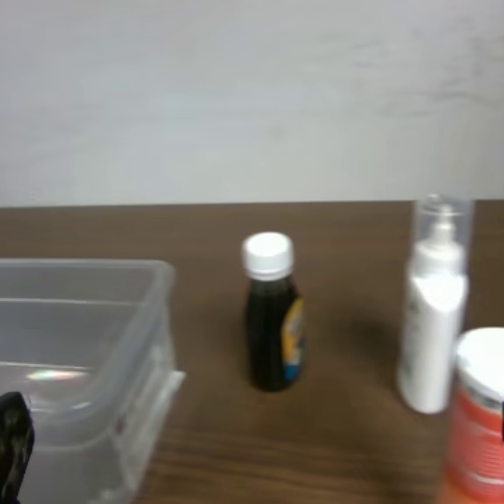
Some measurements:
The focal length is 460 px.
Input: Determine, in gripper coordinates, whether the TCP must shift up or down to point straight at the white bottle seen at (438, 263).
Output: down
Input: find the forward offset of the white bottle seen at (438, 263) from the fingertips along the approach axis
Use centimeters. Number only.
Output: 15.9
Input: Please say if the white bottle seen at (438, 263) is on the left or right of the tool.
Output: right
